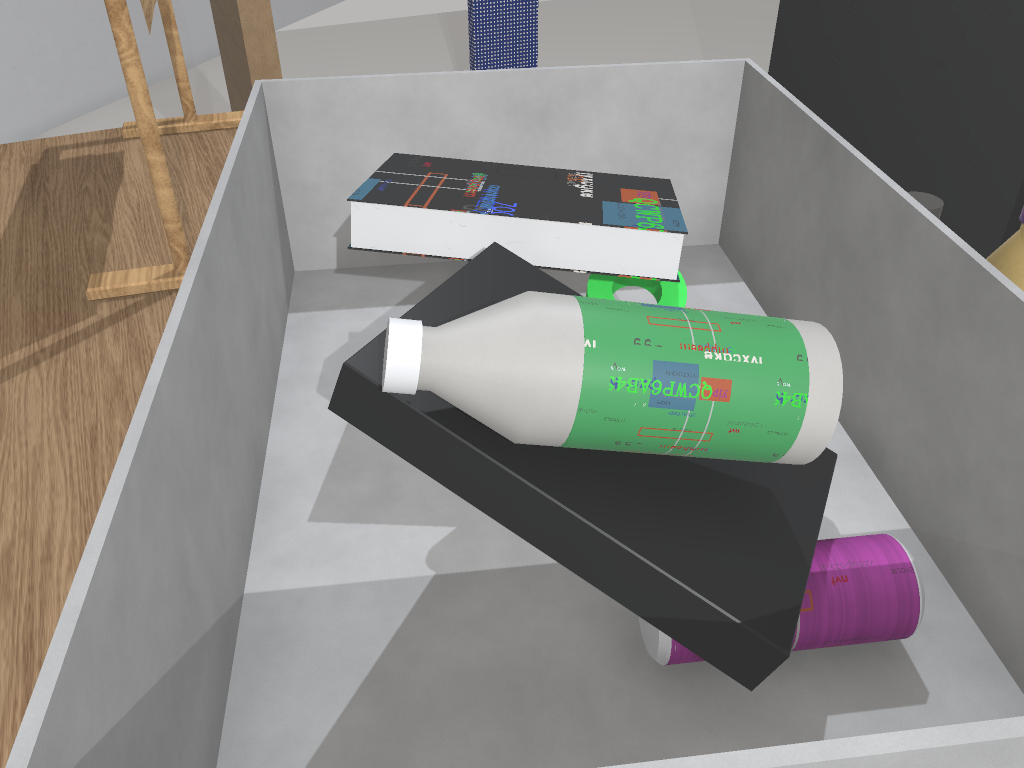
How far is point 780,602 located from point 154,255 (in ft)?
2.182

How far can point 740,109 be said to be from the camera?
73.8cm

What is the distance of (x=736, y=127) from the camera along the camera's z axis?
0.751 metres

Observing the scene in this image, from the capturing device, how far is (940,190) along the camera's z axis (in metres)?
2.071

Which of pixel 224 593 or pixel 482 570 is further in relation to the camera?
pixel 482 570

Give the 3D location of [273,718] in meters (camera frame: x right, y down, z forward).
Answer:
(-0.115, 0.161, 0.424)

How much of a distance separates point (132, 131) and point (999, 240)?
5.864 ft

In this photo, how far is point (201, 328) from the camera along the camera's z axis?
1.440 feet

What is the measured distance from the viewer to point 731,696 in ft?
1.416

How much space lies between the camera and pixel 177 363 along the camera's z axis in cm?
39.2

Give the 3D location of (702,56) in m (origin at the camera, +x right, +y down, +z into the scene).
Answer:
(0.921, -1.583, 4.244)

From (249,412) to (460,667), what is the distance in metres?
0.207

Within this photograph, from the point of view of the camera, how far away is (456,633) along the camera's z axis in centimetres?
46.3

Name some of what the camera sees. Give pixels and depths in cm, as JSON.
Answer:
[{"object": "bottle", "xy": [629, 376], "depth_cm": 33.9}]

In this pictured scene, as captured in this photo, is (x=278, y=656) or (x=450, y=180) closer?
(x=278, y=656)

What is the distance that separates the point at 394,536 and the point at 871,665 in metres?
0.268

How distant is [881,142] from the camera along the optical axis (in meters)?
2.201

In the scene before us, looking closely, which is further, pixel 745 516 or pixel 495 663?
pixel 495 663
